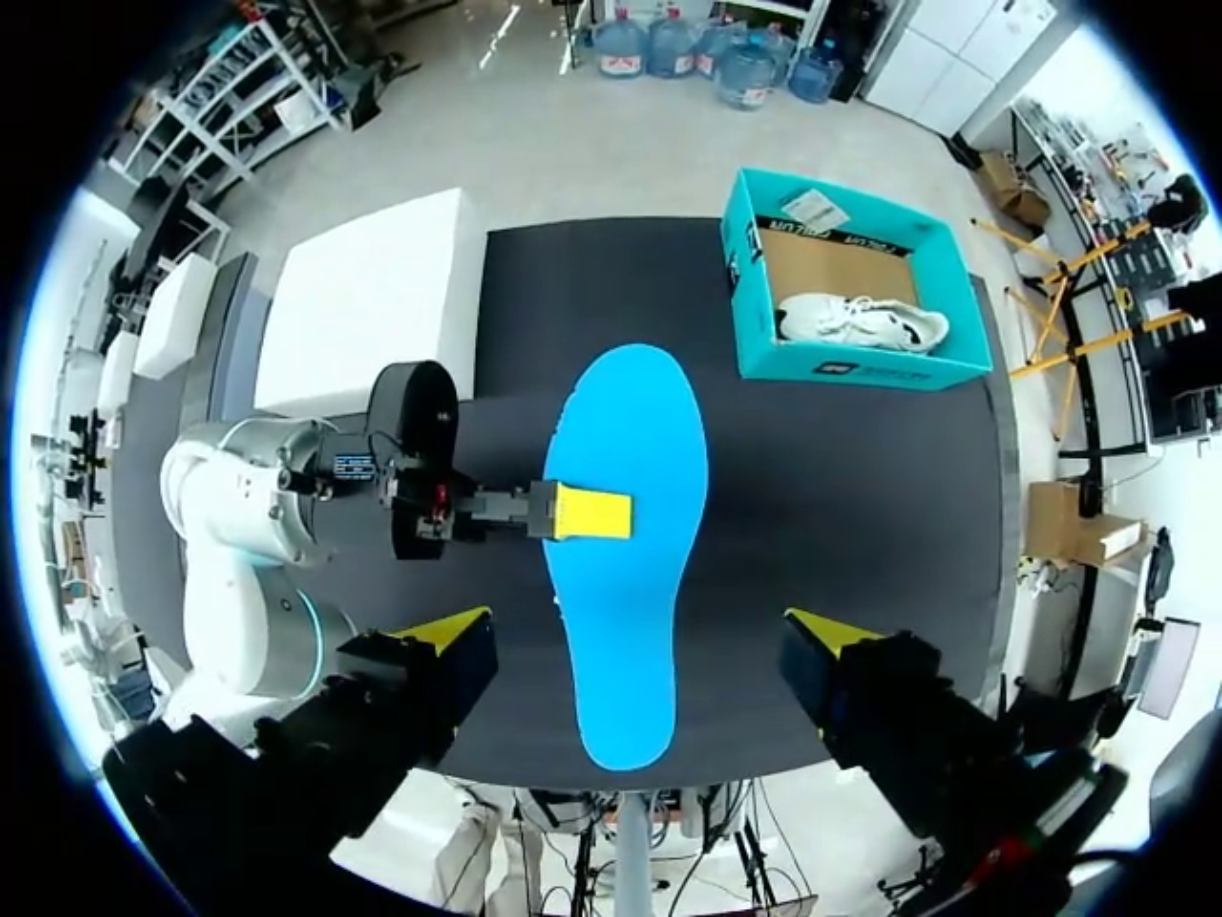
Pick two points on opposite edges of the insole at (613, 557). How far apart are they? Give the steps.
Physical size ≈ 7.4 cm
Edges: (544, 556), (688, 560)
Apparent size = √((688 − 544)² + (560 − 556)²) = 144 px
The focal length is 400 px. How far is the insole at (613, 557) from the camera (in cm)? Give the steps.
Depth = focal length × physical size / apparent size = 400 × 7.4 / 144 = 20.6 cm
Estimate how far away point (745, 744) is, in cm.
54.3
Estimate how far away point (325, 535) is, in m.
0.166
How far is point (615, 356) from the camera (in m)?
0.228
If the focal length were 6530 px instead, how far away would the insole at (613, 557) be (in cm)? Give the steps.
Depth = focal length × physical size / apparent size = 6530 × 7.4 / 144 = 335.6 cm
